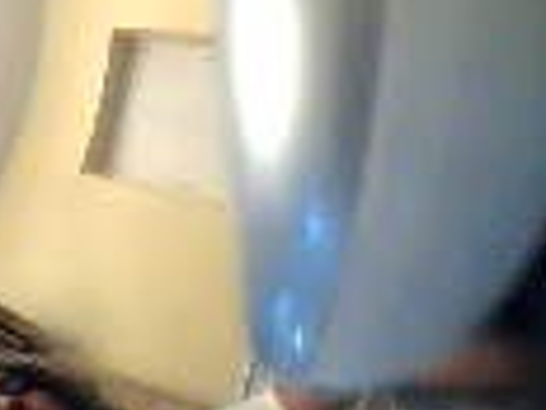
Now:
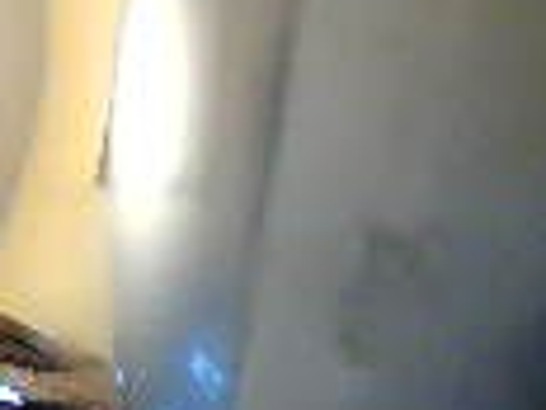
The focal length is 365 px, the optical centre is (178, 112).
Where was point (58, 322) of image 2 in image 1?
[34, 305]
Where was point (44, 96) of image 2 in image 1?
[36, 75]
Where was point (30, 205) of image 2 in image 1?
[17, 182]
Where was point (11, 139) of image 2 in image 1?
[1, 116]
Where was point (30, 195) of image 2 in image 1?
[17, 173]
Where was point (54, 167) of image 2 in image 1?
[42, 146]
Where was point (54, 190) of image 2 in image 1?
[41, 169]
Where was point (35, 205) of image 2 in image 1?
[21, 183]
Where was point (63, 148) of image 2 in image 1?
[52, 128]
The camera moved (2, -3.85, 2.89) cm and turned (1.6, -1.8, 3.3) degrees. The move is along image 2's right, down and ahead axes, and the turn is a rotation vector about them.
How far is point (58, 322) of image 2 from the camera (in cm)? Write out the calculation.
Same point in image 1: (34, 305)
Lens distortion: too large to triangulate
Depth ≈ 274.1 cm
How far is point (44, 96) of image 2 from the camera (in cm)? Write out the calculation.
Same point in image 1: (36, 75)
Lens distortion: too large to triangulate
Depth ≈ 405.6 cm
